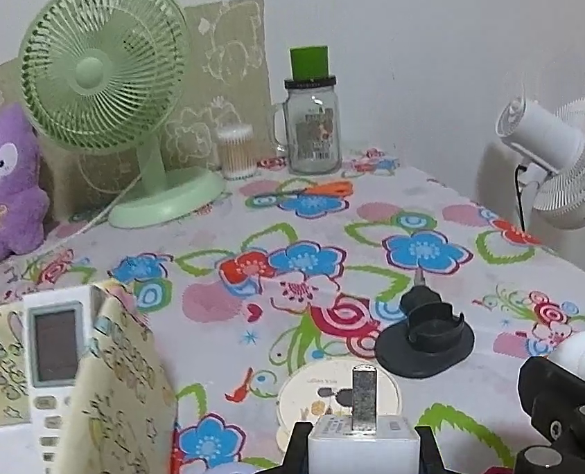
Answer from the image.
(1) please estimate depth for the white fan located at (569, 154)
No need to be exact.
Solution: Roughly 663 mm.
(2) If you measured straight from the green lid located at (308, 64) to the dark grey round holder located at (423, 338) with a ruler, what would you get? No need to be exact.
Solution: ~426 mm
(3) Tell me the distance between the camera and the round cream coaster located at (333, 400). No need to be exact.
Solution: I'd estimate 229 mm.
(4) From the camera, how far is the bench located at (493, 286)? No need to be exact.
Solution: Looks like 323 mm.
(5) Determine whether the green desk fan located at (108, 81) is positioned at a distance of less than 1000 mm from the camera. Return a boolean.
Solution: true
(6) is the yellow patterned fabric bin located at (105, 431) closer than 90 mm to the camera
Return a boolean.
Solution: false
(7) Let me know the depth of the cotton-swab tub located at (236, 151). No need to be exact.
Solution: About 629 mm.
